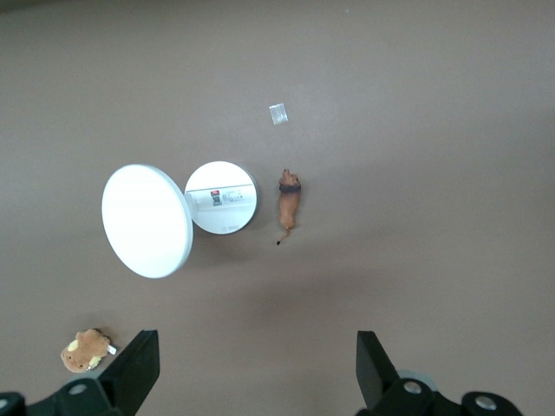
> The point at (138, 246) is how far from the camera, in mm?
342 millimeters
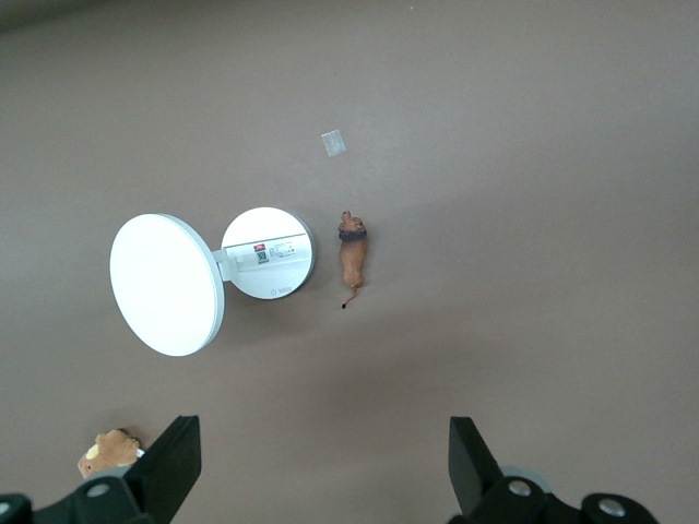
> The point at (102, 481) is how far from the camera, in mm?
107 millimeters
